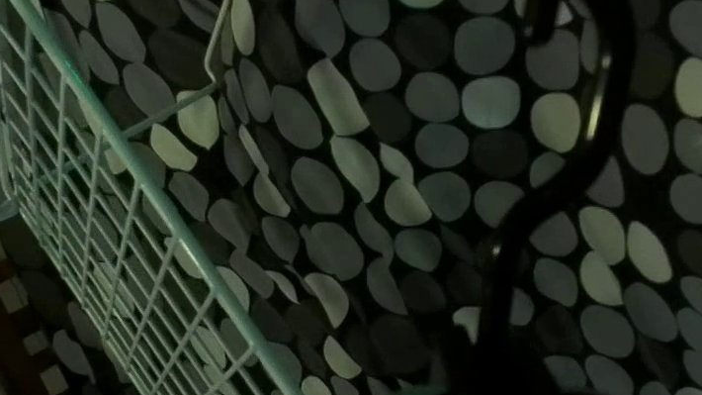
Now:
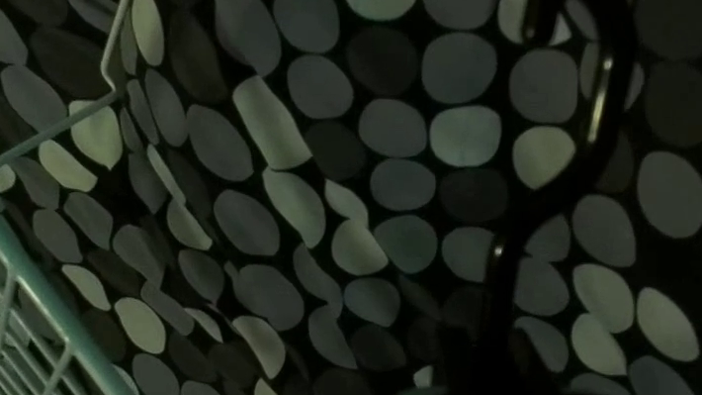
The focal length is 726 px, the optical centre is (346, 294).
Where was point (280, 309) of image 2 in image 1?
[343, 261]
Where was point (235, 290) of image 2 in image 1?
[308, 249]
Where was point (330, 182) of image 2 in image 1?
[384, 145]
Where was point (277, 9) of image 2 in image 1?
[342, 2]
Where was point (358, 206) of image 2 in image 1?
[406, 165]
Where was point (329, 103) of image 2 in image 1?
[382, 78]
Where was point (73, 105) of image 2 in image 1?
[180, 94]
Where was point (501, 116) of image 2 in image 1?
[520, 84]
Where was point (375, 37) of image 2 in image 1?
[417, 22]
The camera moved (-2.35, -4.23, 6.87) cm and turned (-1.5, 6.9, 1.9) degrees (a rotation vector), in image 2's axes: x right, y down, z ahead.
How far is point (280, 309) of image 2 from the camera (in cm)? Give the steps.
Same point in image 1: (343, 261)
Lens distortion: small
Corrected for the turn = (343, 261) rotated by (1.5, -6.9, -1.9) degrees = (254, 243)
Parallax in y = 243 − 309 = -66 px
Pixels from centre = 243 − 294 = -51 px
Depth = (focal length × move down − pixels from centre × move ahead) ÷ parallax = (726 × (-4.23) − (-51) × 6.87) ÷ (-66) = (-3070.98 − (-350.37)) ÷ (-66) = -2720.61 ÷ (-66) = 41.2 cm
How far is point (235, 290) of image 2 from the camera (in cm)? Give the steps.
Same point in image 1: (308, 249)
Lens distortion: small
Corrected for the turn = (308, 249) rotated by (1.5, -6.9, -1.9) degrees = (217, 232)
Parallax in y = 232 − 290 = -58 px
Pixels from centre = 232 − 294 = -62 px
Depth = (focal length × move down − pixels from centre × move ahead) ÷ parallax = (726 × (-4.23) − (-62) × 6.87) ÷ (-58) = (-3070.98 − (-425.94)) ÷ (-58) = -2645.04 ÷ (-58) = 45.6 cm
